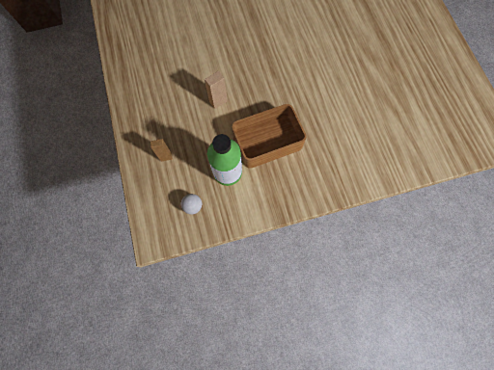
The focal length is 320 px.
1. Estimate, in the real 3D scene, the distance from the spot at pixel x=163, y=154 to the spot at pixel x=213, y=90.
0.162 m
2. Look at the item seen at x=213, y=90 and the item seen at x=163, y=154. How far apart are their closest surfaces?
0.136 m
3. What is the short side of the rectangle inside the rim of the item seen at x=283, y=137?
0.083 m
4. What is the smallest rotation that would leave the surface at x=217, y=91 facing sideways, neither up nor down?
0°
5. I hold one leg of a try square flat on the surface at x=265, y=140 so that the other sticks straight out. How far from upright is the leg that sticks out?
0°
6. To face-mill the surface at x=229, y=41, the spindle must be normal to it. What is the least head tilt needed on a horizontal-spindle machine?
90°
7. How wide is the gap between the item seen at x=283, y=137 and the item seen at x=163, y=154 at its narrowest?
0.134 m
